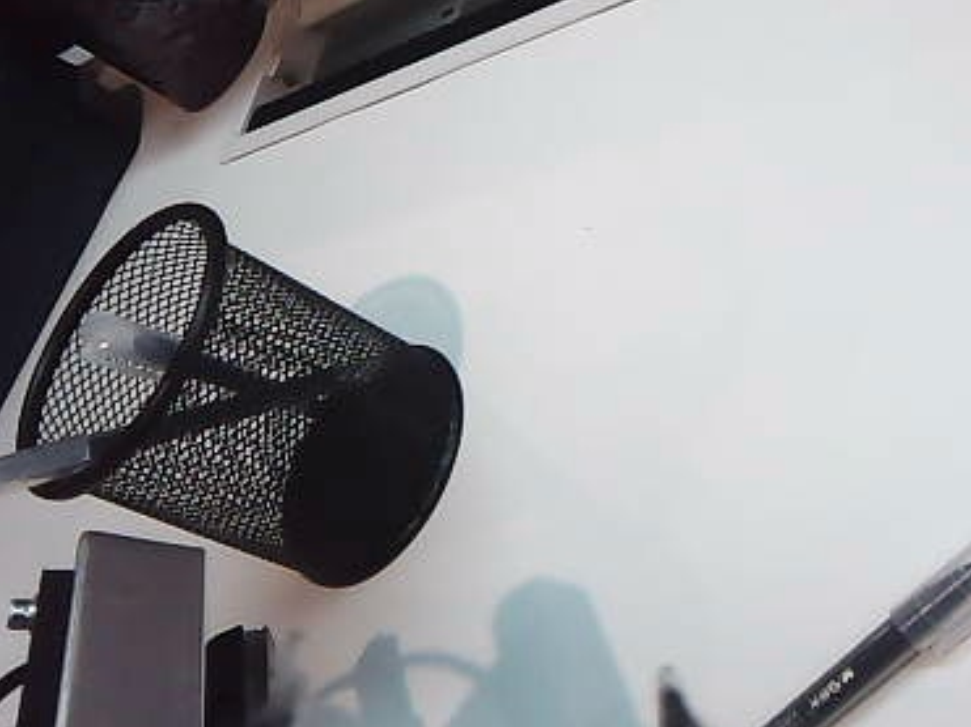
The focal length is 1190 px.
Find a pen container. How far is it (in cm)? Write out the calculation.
Position in the image: (270, 424)
Edges: (56, 329), (451, 460)
Apparent size = √((451 − 56)² + (460 − 329)²) = 416 px
True size ≈ 12.8 cm
Distance = focal length × true size / apparent size = 1190 × 12.8 / 416 = 36.6 cm
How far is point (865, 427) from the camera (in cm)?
27.9
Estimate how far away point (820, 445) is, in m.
0.28
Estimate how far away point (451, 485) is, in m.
0.37
